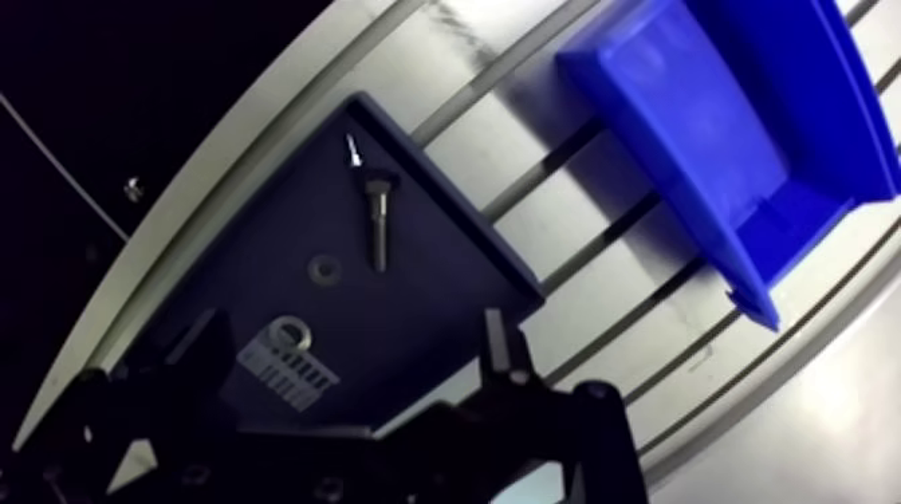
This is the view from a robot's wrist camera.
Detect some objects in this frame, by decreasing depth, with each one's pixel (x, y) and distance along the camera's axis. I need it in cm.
1. small silver screw: [133, 189], 117.0 cm
2. dark blue tray: [299, 247], 24.3 cm
3. blue plastic bin: [762, 125], 22.9 cm
4. metal bolt: [195, 475], 8.2 cm

